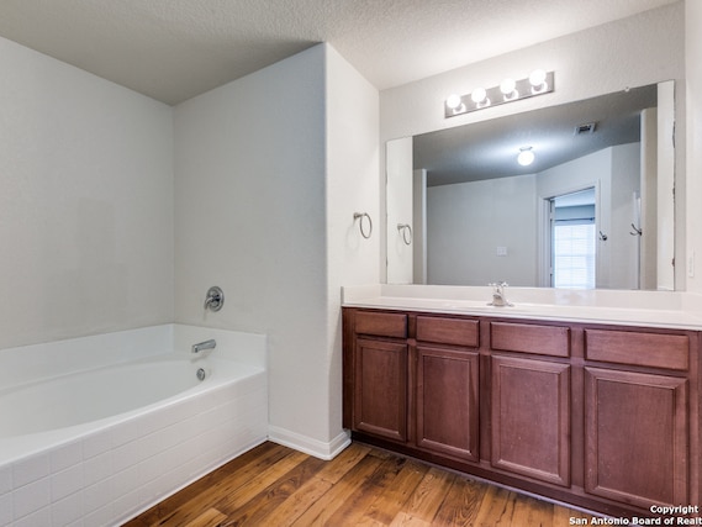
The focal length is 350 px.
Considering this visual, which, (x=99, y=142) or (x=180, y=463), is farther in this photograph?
(x=99, y=142)

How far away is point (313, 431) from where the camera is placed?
213 centimetres

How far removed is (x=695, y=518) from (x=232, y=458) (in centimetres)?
209

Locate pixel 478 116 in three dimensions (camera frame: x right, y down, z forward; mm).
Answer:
(810, -944, 2314)

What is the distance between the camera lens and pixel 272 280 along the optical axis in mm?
2284

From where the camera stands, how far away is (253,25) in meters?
1.88

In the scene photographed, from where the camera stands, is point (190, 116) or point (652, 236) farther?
point (190, 116)

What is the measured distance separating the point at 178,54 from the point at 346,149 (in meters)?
1.18

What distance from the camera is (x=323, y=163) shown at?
208 centimetres

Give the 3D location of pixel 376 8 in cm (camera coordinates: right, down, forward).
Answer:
(13, -129, 180)

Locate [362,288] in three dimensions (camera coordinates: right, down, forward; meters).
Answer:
(0.07, 0.17, 2.39)

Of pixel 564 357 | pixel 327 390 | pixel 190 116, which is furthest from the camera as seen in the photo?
pixel 190 116

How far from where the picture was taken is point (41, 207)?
2049 mm

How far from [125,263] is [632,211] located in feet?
10.5

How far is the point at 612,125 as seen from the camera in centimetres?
200

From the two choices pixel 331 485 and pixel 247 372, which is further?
pixel 247 372

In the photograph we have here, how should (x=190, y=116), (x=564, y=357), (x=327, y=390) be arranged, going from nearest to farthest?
(x=564, y=357) < (x=327, y=390) < (x=190, y=116)

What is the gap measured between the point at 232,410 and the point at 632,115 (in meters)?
2.74

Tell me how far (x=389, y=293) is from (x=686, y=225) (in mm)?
1621

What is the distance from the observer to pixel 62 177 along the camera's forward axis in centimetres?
215

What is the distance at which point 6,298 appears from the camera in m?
1.90

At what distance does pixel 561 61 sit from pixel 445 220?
3.59 feet

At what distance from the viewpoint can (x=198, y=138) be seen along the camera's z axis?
2.67 m
